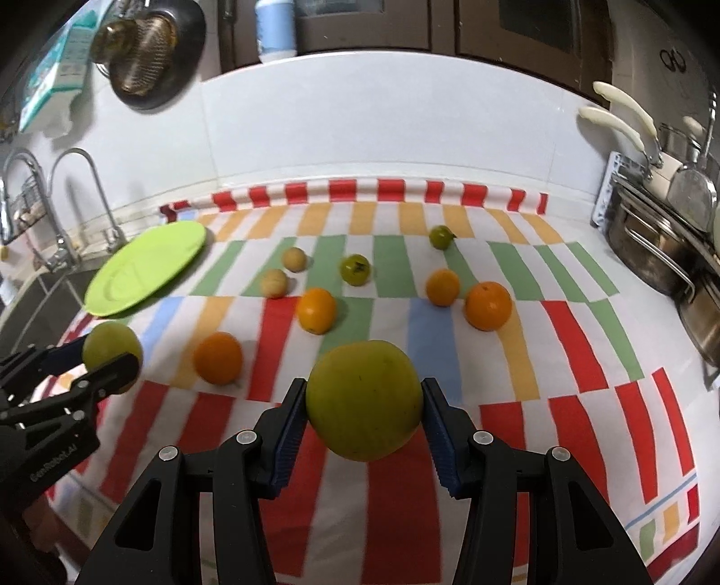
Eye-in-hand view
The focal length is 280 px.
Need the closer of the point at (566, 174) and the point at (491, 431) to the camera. point at (491, 431)
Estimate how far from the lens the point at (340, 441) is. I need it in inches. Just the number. 3.7
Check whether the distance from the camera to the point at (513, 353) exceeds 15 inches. No
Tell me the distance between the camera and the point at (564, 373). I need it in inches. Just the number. 7.3
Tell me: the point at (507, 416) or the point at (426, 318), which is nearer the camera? point at (507, 416)
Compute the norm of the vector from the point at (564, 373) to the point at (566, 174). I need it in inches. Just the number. 16.0
